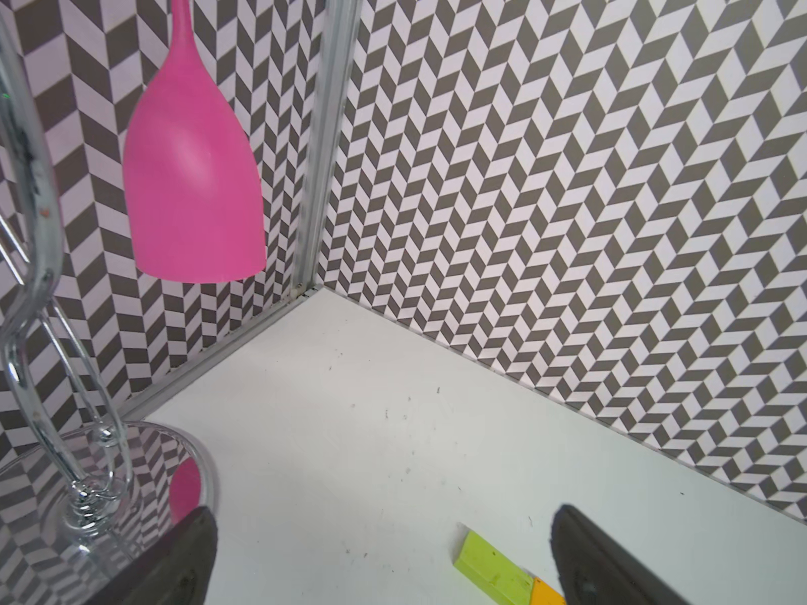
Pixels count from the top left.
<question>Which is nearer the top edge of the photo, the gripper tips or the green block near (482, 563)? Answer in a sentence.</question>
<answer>The gripper tips are closer to the top edge than the green block near (482, 563).</answer>
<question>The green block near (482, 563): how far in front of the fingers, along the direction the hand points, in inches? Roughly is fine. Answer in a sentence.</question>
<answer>The fingertips would come level with the green block near (482, 563) after a forward move of 4 inches.</answer>
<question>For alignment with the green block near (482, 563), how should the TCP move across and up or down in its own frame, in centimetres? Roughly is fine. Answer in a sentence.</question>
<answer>Move the gripper 10 centimetres to the right and 21 centimetres down.</answer>
